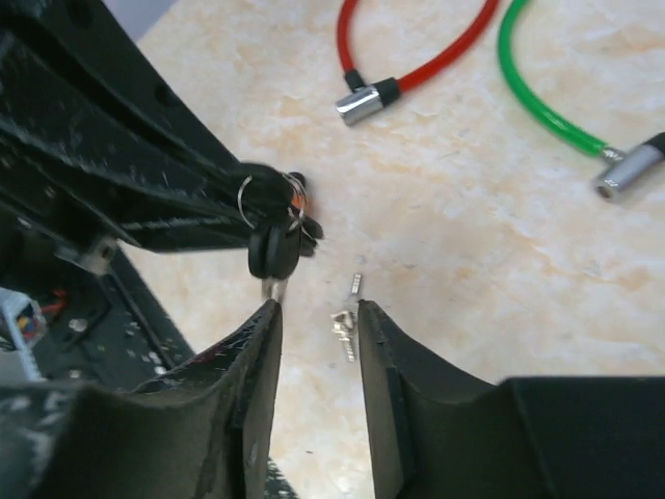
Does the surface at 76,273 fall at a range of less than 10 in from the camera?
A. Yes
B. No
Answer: B. No
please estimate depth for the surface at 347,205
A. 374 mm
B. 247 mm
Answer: A. 374 mm
